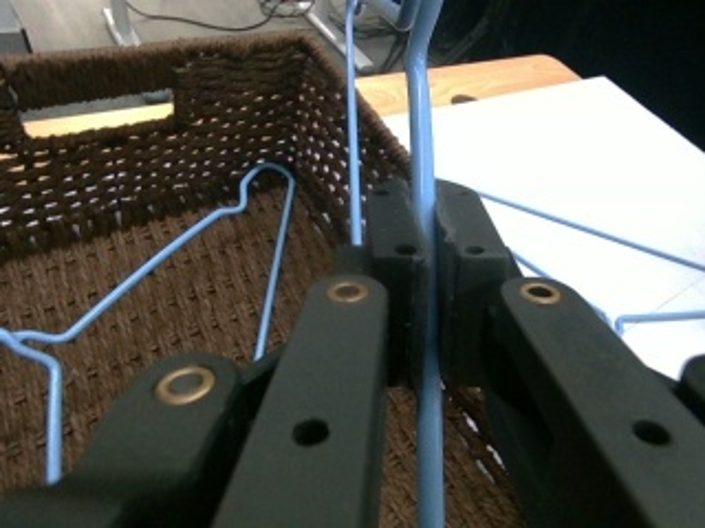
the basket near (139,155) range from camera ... 32.0 cm
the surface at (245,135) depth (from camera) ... 35.5 cm
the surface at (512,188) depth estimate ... 45.7 cm
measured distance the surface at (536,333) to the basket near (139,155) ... 31.2 cm
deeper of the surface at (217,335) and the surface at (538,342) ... The surface at (217,335)
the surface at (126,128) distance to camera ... 30.3 cm
